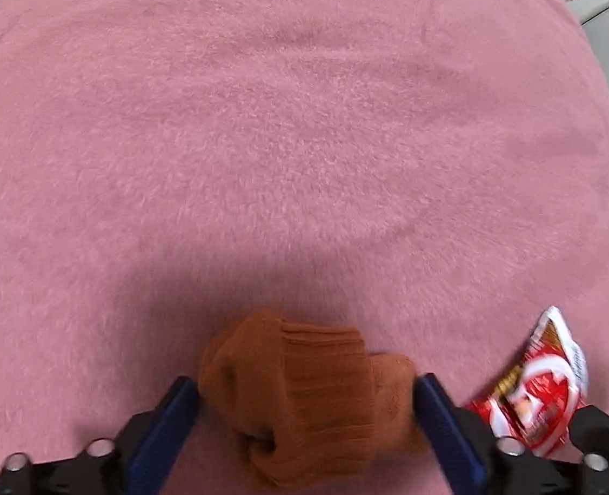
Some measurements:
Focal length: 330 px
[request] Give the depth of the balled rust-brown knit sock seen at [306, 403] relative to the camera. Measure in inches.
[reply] ~3.2 in
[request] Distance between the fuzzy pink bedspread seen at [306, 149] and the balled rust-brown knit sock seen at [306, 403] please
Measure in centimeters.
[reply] ~8.4 cm
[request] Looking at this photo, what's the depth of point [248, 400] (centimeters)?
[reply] ~8.1 cm
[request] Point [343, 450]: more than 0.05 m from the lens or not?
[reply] yes
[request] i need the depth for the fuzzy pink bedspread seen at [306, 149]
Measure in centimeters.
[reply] ~11.7 cm
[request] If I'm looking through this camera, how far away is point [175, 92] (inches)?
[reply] ~4.3 in
